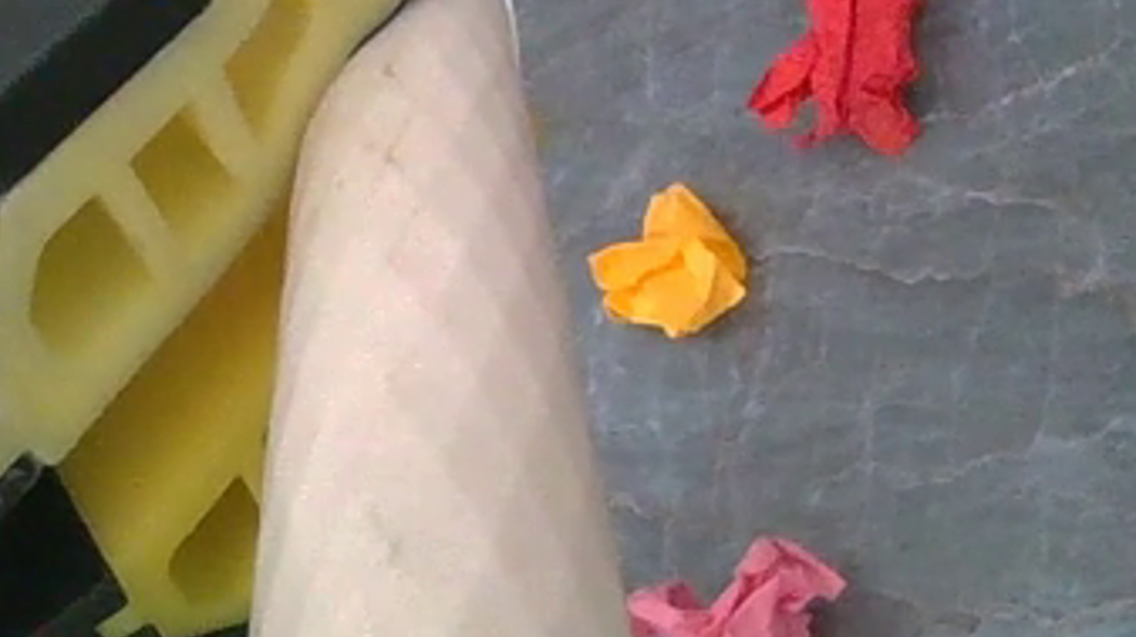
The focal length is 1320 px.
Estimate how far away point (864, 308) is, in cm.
33.4
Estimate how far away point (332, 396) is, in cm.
8.2
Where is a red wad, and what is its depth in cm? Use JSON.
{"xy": [847, 15], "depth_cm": 33.4}
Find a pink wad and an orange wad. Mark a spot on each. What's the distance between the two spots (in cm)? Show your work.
Pink wad: at (739, 615), depth ≈ 29.7 cm
Orange wad: at (672, 261), depth ≈ 37.2 cm
Difference in the image plane ≈ 7.8 cm
Depth difference = 37.2 − 29.7 = 7.5 cm
Total distance = √(difference in the image plane² + depth difference²) = √(7.8² + 7.5²) = 10.8 cm
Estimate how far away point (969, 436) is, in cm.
30.1
